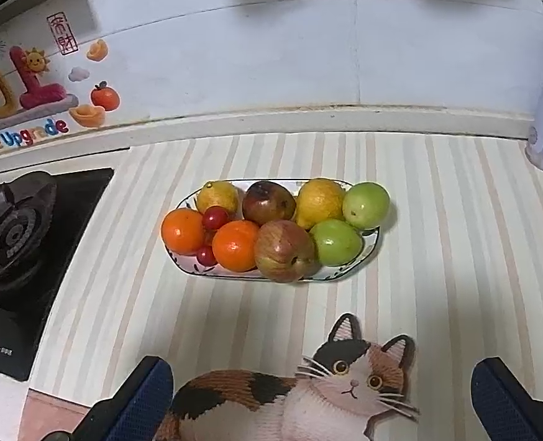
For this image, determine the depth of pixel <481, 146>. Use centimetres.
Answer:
roughly 54.8 centimeters
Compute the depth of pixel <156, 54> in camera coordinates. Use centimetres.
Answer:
roughly 55.7 centimeters
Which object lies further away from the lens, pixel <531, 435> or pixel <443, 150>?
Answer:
pixel <443, 150>
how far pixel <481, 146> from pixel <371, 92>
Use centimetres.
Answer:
roughly 20.1 centimeters
